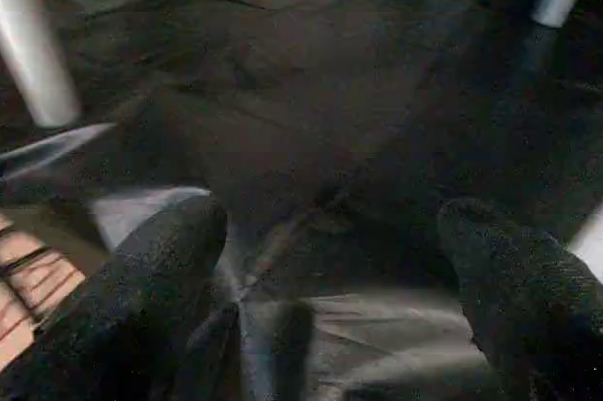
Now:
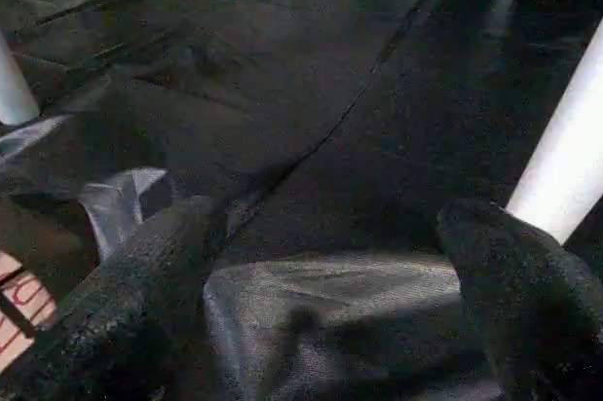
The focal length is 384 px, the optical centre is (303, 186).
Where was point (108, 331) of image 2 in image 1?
on the gripper
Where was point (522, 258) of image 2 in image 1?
on the gripper
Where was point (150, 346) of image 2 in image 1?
on the gripper
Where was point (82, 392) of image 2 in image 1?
on the gripper
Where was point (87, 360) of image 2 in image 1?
on the gripper
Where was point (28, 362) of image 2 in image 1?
on the gripper
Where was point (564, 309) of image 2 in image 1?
on the gripper
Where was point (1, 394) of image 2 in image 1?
on the gripper
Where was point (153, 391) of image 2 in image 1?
on the gripper
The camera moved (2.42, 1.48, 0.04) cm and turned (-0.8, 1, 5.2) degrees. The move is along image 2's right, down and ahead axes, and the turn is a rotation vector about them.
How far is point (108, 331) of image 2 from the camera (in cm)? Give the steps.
Match in image 1: it moves with the camera, so can't triangulate
Depth ≈ 6.3 cm
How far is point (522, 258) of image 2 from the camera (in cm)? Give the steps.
Match in image 1: it moves with the camera, so can't triangulate
Depth ≈ 7.0 cm
